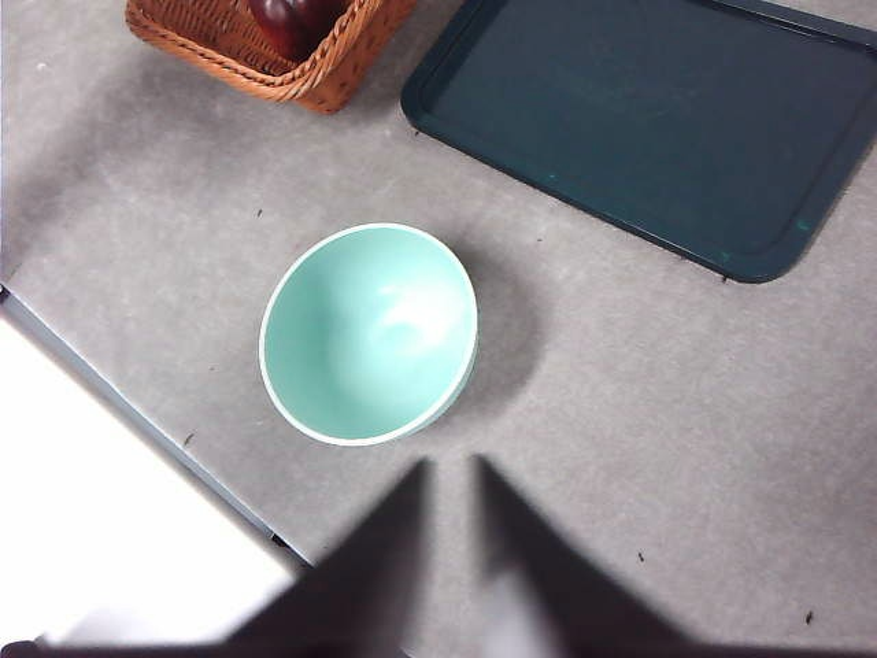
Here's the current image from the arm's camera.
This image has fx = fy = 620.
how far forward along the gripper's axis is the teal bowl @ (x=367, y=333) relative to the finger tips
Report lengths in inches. 9.5
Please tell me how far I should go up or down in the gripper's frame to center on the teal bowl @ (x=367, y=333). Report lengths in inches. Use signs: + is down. 2.6
